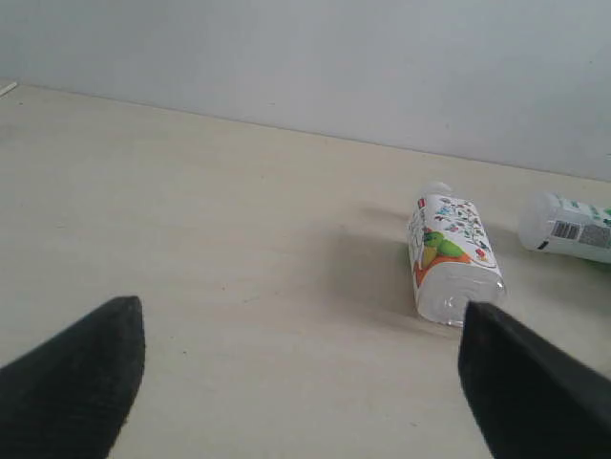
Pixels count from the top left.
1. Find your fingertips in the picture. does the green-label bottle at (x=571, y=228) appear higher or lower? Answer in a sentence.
The green-label bottle at (x=571, y=228) is higher in the picture.
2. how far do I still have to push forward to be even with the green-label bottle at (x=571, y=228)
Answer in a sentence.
In the pointing direction, the distance still to close between the jaws and the green-label bottle at (x=571, y=228) is 337 mm.
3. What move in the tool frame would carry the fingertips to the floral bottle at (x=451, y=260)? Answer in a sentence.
The fingertips will meet the floral bottle at (x=451, y=260) after a gripper-frame move of 111 mm right, 93 mm down and 224 mm forward.
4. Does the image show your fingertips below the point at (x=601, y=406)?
No.
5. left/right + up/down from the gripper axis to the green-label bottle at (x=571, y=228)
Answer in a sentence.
The sideways and vertical offset from the gripper's axis to the green-label bottle at (x=571, y=228) is 266 mm right and 113 mm down.
